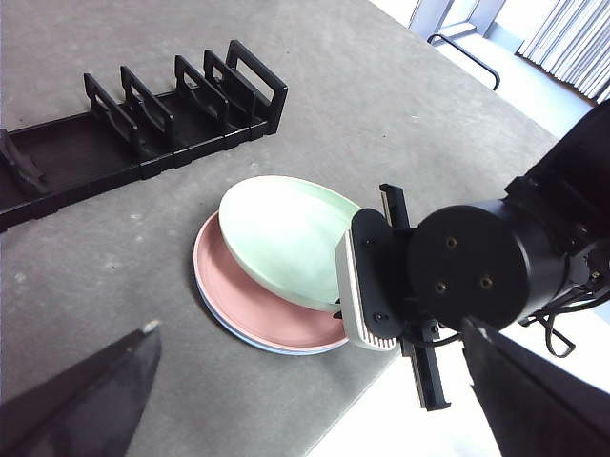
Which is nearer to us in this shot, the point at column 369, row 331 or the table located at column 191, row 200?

The point at column 369, row 331, by the look of it.

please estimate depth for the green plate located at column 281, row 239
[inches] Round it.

18 inches, roughly.

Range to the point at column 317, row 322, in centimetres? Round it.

Roughly 46 centimetres.

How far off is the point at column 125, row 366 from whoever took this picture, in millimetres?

102 millimetres or so.

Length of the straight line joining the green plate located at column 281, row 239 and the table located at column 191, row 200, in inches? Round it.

Straight line: 5 inches.

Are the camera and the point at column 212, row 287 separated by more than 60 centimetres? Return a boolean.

False

